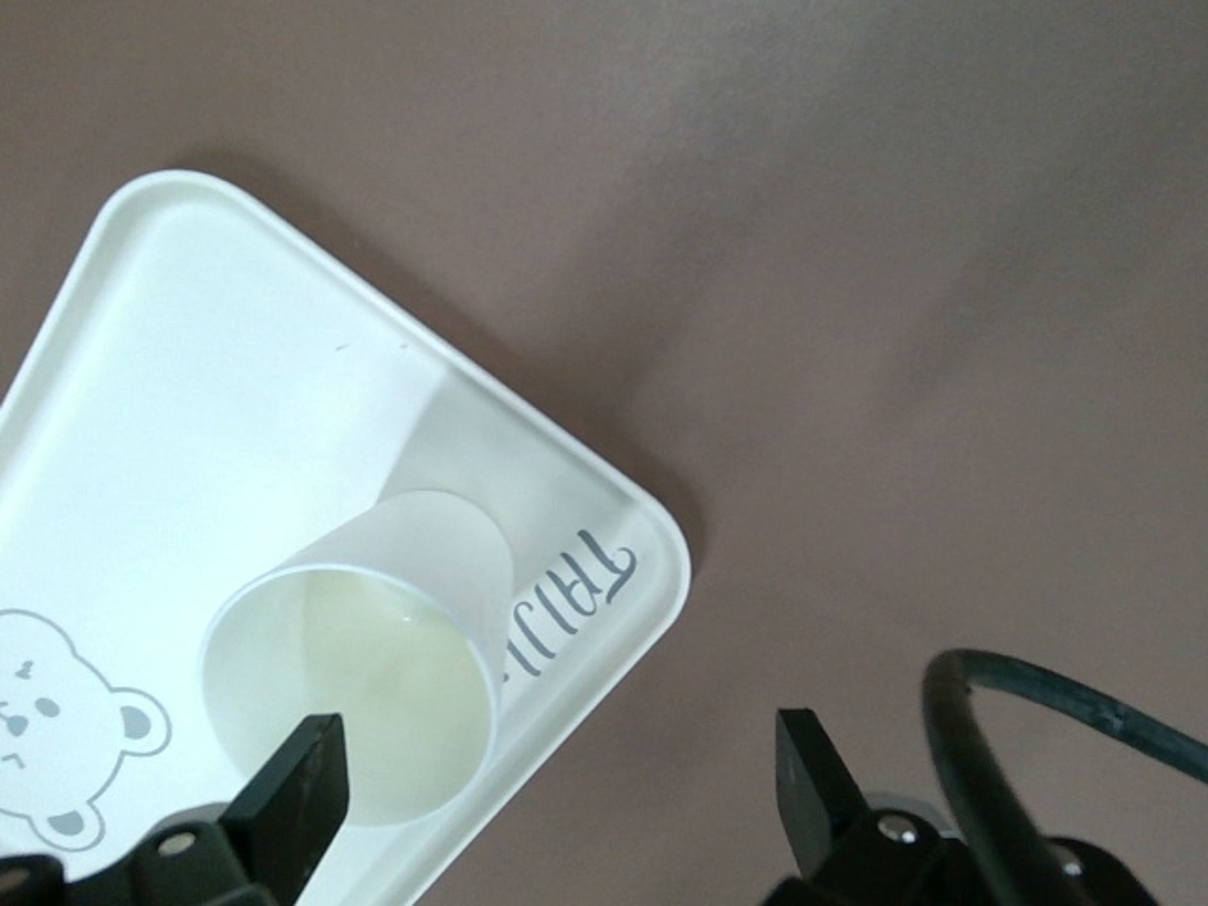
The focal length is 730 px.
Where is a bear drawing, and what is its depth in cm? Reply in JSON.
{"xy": [68, 727], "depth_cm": 28.9}
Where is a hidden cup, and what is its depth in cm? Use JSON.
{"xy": [291, 640], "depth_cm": 20.6}
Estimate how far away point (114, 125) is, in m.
0.224
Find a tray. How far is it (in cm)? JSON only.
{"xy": [219, 395], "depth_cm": 24.4}
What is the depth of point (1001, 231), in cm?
22.0
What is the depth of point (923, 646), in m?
0.261
